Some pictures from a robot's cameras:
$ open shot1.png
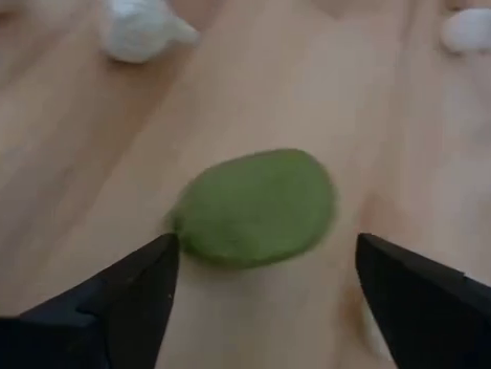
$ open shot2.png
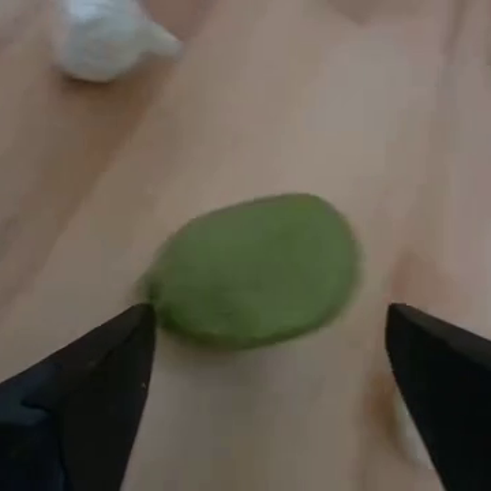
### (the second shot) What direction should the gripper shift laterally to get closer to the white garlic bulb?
left

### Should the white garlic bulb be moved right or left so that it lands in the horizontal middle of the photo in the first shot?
right

